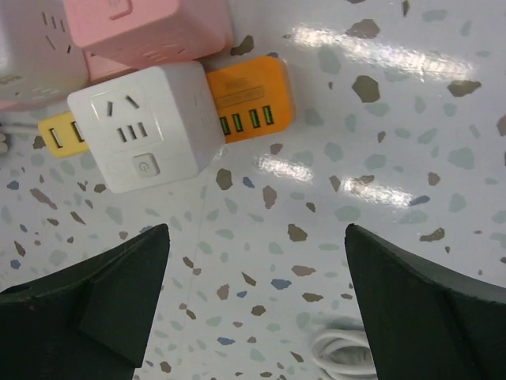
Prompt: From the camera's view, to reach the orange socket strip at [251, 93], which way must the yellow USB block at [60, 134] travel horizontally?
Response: Right

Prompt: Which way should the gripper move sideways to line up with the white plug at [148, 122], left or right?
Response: Left

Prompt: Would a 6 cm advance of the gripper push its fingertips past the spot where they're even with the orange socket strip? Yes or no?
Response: No

